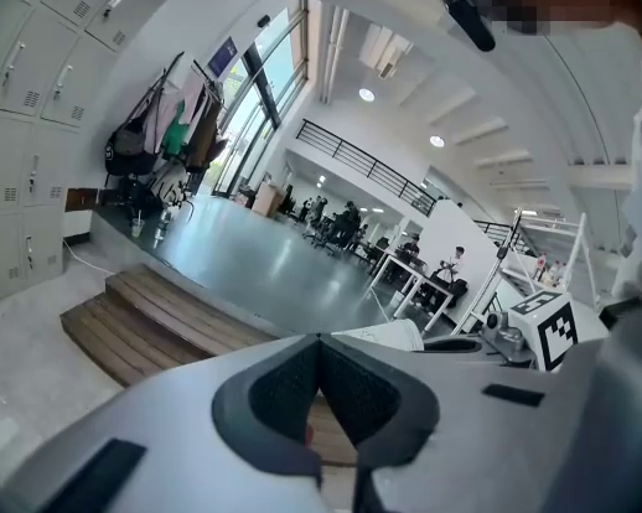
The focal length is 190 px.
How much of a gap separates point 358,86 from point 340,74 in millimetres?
814

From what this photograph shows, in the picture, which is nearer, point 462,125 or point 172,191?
point 172,191

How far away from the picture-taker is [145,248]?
107.2 cm

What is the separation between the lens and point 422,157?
652.3 cm

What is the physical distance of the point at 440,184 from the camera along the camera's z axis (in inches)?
272.06

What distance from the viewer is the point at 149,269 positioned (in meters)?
1.050

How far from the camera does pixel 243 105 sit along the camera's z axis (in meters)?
2.880

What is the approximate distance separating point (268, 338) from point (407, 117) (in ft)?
28.387

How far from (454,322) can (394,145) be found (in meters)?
6.545

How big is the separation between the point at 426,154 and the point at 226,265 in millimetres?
8322

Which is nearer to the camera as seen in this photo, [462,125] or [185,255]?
[185,255]

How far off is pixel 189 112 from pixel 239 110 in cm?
248.5

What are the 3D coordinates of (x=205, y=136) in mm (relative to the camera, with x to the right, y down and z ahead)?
(-1198, -1231, 1510)

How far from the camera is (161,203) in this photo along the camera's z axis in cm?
153.5

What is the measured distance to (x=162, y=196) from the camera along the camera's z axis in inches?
59.93

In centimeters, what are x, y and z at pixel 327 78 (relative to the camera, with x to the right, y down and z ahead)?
(27.3, -564.5, 447.4)

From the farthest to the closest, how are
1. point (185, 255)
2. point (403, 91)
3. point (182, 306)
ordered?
point (403, 91)
point (185, 255)
point (182, 306)

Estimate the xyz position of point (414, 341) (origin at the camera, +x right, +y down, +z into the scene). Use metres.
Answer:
(0.106, 0.097, 0.192)

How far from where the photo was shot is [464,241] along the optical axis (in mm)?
4939

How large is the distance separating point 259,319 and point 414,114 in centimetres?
878.8

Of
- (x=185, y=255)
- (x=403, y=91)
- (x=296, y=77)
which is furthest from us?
(x=403, y=91)

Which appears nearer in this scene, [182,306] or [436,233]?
[182,306]

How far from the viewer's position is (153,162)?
3.882 ft
